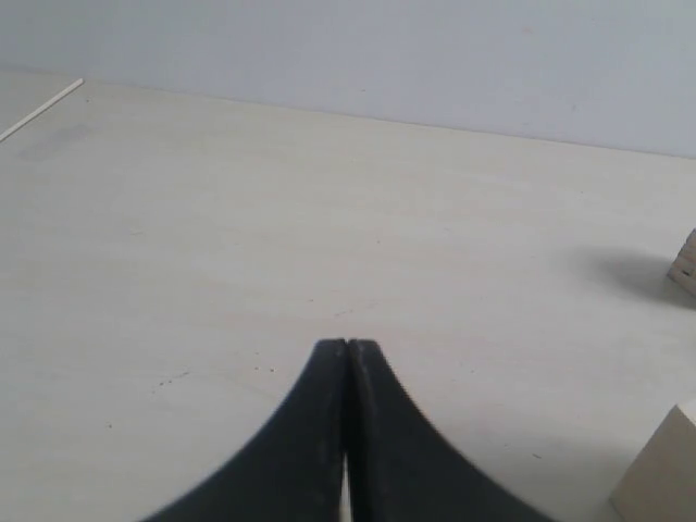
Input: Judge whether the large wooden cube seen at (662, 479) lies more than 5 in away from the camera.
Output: Yes
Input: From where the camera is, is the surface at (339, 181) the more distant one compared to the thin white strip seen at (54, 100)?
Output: No
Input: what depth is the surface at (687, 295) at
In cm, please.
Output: Looks like 43.4 cm.
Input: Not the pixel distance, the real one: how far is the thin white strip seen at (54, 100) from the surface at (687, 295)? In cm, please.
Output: Estimated: 65.5 cm.
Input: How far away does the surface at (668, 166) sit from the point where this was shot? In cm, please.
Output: The camera is 62.3 cm from the surface at (668, 166).
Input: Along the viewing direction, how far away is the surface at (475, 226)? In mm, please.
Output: I'd say 483 mm.
